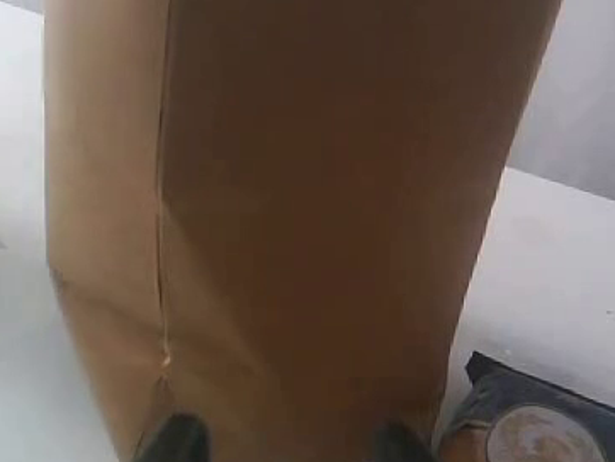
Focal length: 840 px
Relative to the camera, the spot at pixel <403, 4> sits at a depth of 25.5 centimetres.
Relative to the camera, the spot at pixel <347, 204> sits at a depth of 29.2 centimetres.
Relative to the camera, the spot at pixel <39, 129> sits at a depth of 66.7 centimetres.
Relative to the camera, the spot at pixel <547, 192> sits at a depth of 69.7 centimetres.
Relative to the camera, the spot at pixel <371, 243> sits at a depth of 30.5 centimetres.
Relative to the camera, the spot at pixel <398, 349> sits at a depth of 34.8 centimetres.
